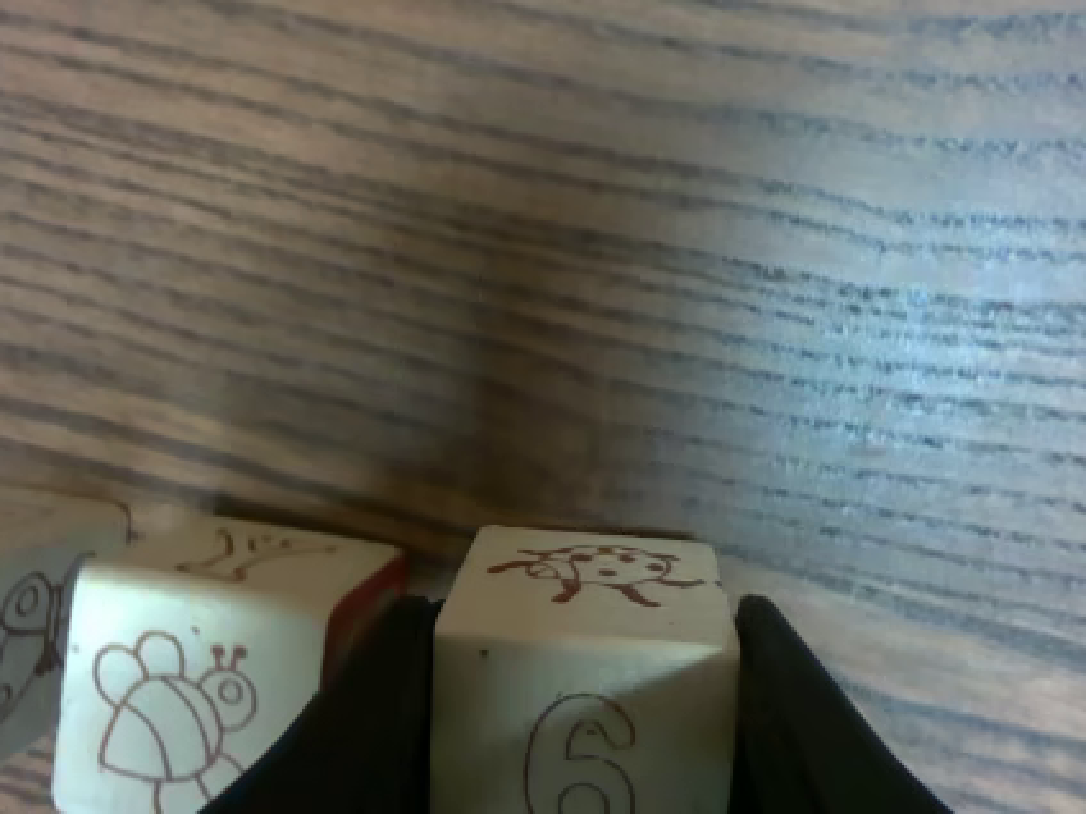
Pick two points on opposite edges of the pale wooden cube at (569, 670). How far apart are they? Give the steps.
True size ≈ 2.9 cm
Edge pixels: (434, 670), (736, 670)
Apparent size = 736 - 434 = 302 px
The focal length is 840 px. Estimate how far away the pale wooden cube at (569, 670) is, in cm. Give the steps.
Depth = focal length · true size / apparent size = 840 · 2.9 / 302 = 8.1 cm
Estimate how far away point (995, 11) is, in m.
0.109
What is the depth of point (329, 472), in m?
0.121
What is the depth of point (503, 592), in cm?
9.1
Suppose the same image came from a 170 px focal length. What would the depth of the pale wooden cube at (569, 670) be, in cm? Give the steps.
Depth = focal length · true size / apparent size = 170 · 2.9 / 302 = 1.6 cm
